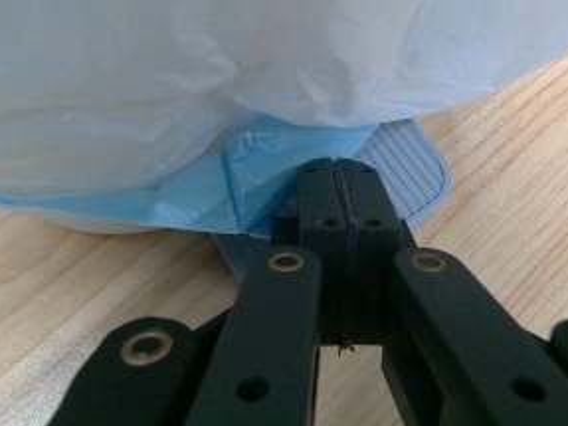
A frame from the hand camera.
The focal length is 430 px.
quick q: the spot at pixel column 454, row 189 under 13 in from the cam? yes
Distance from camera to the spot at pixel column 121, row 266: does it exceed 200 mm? no
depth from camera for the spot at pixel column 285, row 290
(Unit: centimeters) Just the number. 6.8
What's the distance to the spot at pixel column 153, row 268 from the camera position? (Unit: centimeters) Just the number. 12.3
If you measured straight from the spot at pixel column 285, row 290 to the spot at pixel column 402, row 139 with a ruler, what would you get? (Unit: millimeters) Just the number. 63
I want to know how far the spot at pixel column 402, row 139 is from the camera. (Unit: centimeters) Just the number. 11.3
